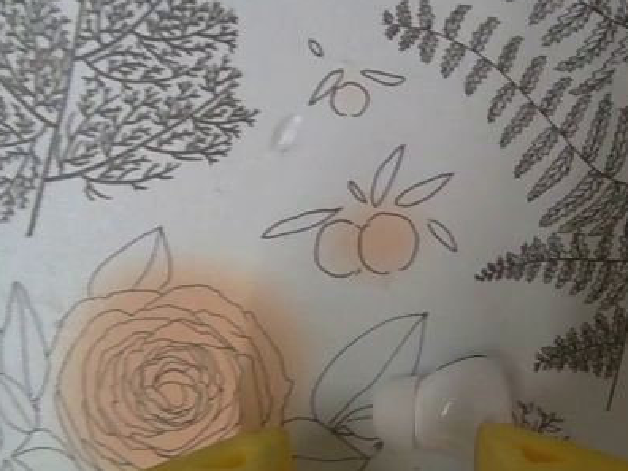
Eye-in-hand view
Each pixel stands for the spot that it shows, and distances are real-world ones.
Any idea how far the point at x=484, y=108 is from the point at x=268, y=189? Use a full sentence.

The distance separating the point at x=484, y=108 and the point at x=268, y=189 is roughly 3.8 cm.

From this vantage point, how far off is the point at x=292, y=49? Use a full sentence.

The range from the camera to the point at x=292, y=49 is 10.0 cm.

what depth is the point at x=268, y=189 at
Use a full sentence.

The point at x=268, y=189 has a depth from the camera of 10.3 cm.

What's the camera's distance to the point at x=221, y=184? Use a full sentence.

In camera coordinates, the point at x=221, y=184 has a depth of 10.3 cm.

Say the depth of the point at x=113, y=197. Use a full sentence.

In camera coordinates, the point at x=113, y=197 has a depth of 10.4 cm.

